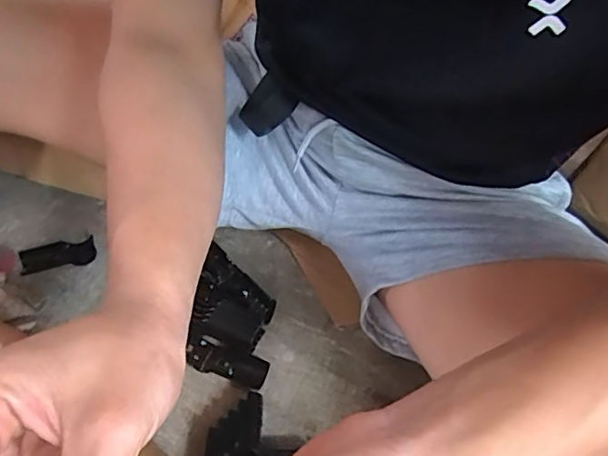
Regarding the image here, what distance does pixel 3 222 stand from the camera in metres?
0.657

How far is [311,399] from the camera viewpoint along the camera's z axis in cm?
53.5

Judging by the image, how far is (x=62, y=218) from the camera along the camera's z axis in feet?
2.192

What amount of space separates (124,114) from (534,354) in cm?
27.3

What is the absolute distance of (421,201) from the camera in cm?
46.9

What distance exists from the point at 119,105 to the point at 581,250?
1.129 feet

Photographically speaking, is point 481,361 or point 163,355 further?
point 481,361

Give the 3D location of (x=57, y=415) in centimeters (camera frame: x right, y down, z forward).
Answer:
(-9.2, 7.0, 20.0)

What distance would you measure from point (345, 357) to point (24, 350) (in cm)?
40.0

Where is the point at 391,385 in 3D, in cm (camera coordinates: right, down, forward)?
(8.9, 16.1, 54.5)

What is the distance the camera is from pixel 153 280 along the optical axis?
10.18 inches

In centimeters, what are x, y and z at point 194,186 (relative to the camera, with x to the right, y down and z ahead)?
(-6.6, -2.5, 32.4)

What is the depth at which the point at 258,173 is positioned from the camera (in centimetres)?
54.3

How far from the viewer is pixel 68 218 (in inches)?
26.32

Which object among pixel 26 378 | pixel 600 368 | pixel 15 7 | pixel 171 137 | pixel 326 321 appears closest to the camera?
pixel 26 378

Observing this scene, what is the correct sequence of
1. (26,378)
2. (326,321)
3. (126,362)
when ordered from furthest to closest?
1. (326,321)
2. (126,362)
3. (26,378)

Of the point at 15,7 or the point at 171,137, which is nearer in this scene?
the point at 171,137

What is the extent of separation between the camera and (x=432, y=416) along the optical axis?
0.798 ft

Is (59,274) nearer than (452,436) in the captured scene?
No

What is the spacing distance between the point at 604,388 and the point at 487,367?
0.168ft

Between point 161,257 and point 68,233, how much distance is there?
43.9 cm

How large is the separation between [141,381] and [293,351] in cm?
35.8

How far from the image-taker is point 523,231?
0.420m
